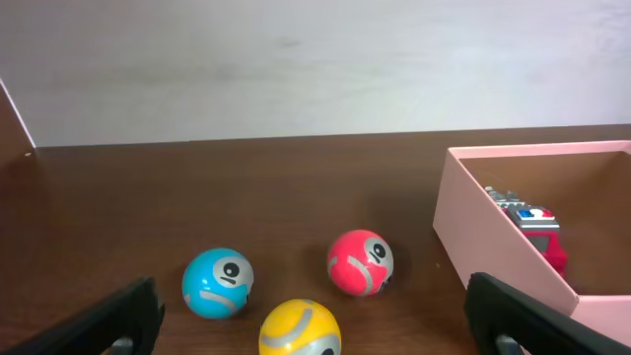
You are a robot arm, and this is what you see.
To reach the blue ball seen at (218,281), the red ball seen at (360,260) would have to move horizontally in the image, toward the left.
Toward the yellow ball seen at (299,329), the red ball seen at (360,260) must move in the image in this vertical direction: down.
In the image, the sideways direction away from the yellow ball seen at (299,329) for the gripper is right.
